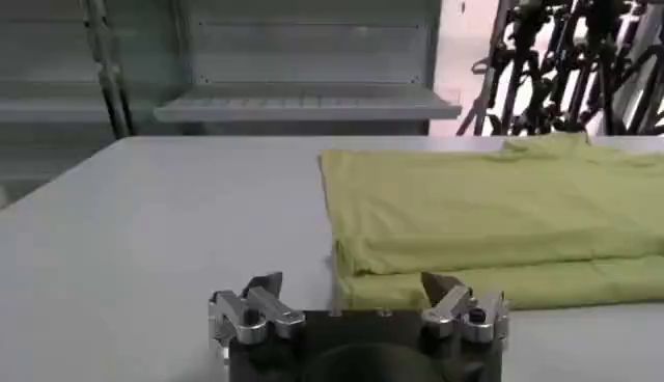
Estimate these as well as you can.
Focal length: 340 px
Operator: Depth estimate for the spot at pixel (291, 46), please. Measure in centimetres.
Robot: Roughly 122.4 centimetres from the viewpoint.
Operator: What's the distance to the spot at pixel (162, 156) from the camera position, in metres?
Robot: Around 0.467 metres.
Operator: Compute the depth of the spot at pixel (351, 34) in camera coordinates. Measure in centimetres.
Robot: Somewhere near 122.1 centimetres.
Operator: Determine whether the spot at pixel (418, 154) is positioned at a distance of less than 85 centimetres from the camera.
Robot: yes
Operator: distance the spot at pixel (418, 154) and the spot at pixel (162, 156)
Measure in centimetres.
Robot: 35.2 centimetres
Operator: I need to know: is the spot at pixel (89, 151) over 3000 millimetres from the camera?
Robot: no
